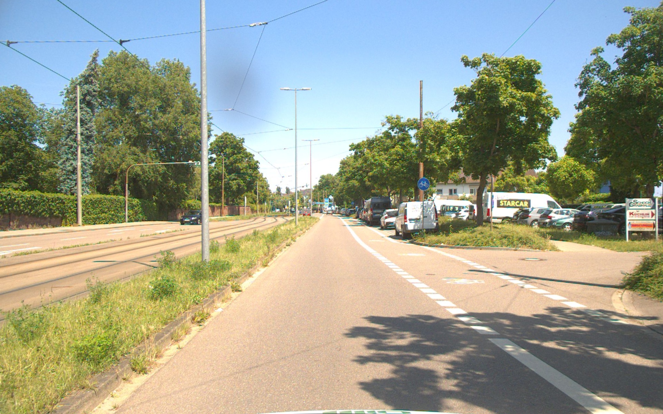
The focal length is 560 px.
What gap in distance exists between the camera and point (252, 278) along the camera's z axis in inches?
483

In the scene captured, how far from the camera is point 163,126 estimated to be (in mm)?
58619

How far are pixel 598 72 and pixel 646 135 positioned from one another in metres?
3.40

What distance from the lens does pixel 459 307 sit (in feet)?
29.3

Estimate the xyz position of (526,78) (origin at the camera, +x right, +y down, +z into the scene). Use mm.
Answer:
(9207, -5796, 27020)

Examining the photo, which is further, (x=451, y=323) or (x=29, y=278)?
(x=29, y=278)

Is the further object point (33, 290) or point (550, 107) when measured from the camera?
point (550, 107)

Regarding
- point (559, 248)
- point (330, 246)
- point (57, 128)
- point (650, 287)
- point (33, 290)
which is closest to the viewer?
point (650, 287)

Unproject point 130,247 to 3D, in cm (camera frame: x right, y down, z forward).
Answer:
(-855, 175, 2311)

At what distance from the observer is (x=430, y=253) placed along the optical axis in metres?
19.6

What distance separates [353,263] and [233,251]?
363 centimetres

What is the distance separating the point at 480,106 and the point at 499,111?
1062 mm

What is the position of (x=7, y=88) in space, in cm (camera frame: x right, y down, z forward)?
(-3102, -1037, 5251)

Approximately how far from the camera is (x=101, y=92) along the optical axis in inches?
2401

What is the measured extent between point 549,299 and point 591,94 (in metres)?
17.0

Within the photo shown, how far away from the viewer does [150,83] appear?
5768 centimetres

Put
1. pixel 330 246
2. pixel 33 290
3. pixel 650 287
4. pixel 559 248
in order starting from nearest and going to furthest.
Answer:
pixel 650 287 < pixel 33 290 < pixel 559 248 < pixel 330 246

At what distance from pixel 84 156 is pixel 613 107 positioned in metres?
41.5

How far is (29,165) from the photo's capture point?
167 feet

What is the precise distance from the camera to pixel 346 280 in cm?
1200

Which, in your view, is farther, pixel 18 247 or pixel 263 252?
pixel 18 247

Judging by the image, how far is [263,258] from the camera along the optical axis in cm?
1553

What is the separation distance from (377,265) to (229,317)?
789 centimetres
